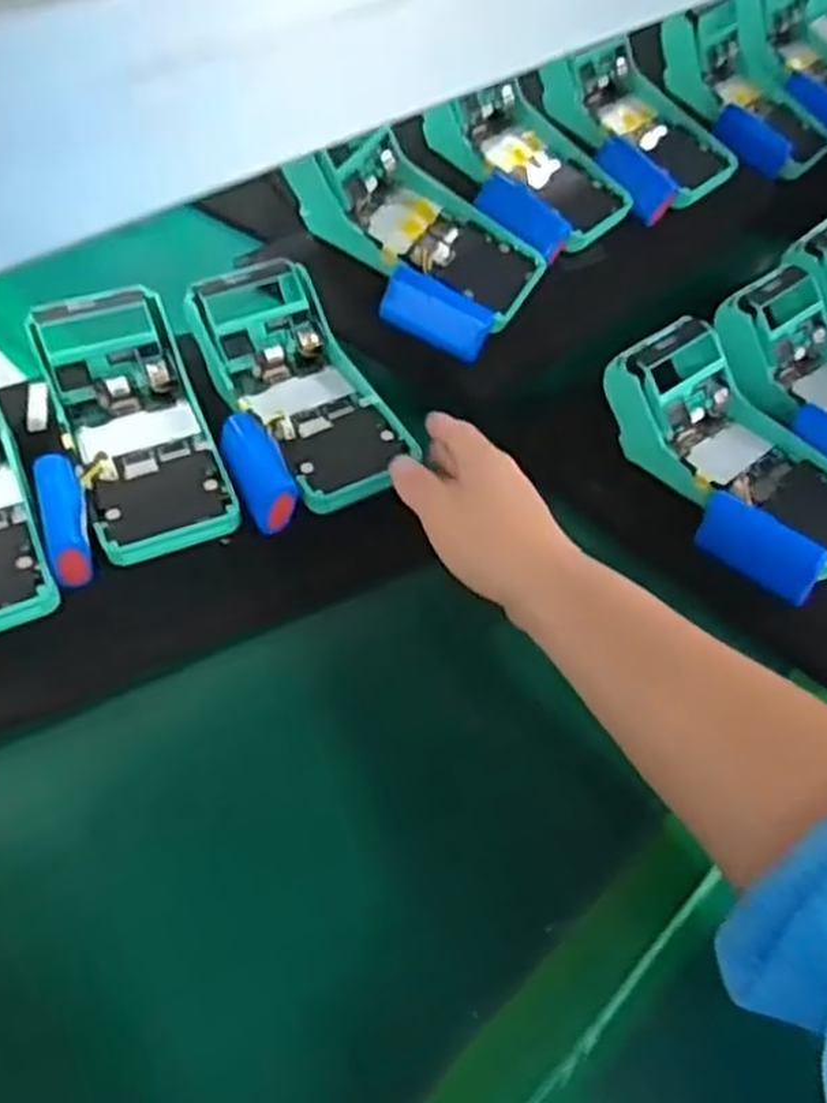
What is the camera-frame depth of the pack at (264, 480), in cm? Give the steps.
Opposite edges: (230, 413), (286, 528)
Physical span across the line of sight: about 7.1 cm
Apparent span = sqrt((286 - 230)^2 + (528 - 413)^2) = 128 px
Focal length: about 870 px
Distance from the camera = focal length * physical span / apparent span = 870 * 7.1 / 128 = 48.3 cm
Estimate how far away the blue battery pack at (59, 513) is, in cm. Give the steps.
Opposite edges: (52, 453), (76, 588)
Physical span across the line of sight: about 7.2 cm
Apparent span = sqrt((76 - 52)^2 + (588 - 453)^2) = 137 px
Distance from the camera = focal length * physical span / apparent span = 870 * 7.2 / 137 = 45.7 cm
